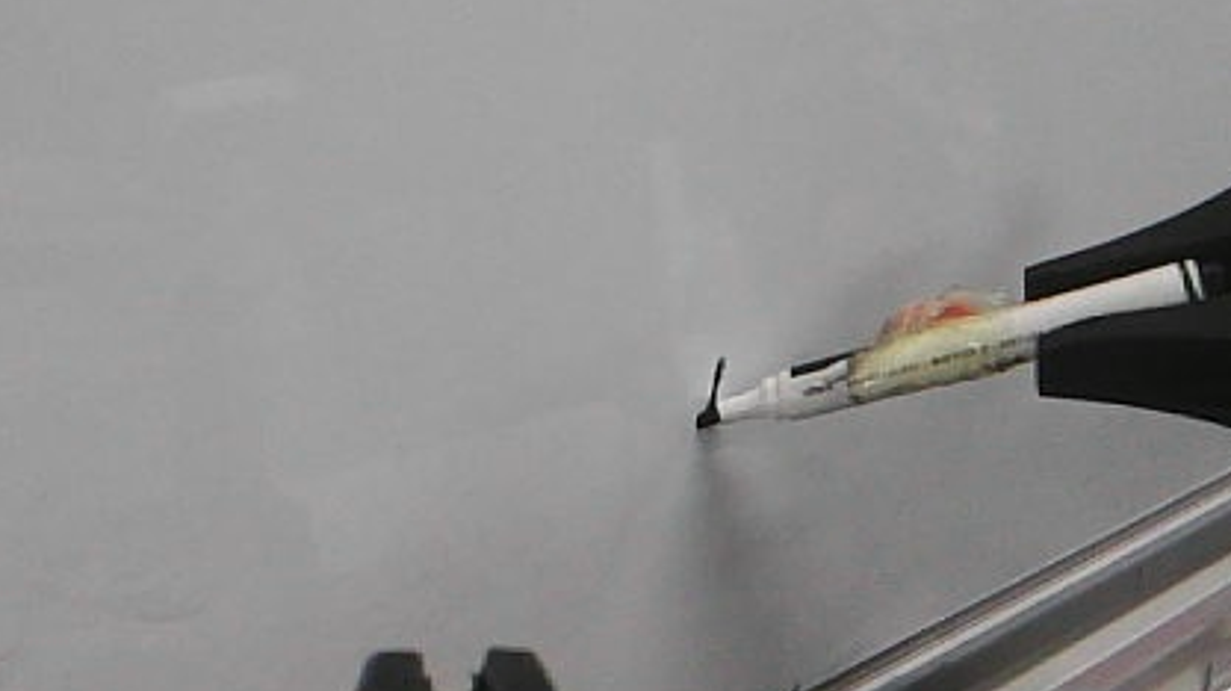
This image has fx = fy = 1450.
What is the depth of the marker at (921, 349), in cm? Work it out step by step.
True size ≈ 12.7 cm
Edges: (710, 402), (1202, 279)
Apparent size = √((1202 - 710)² + (402 - 279)²) = 507 px
Distance = focal length × true size / apparent size = 1450 × 12.7 / 507 = 36.3 cm
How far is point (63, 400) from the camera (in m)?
0.300
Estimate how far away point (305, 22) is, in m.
0.308
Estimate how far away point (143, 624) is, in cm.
32.5
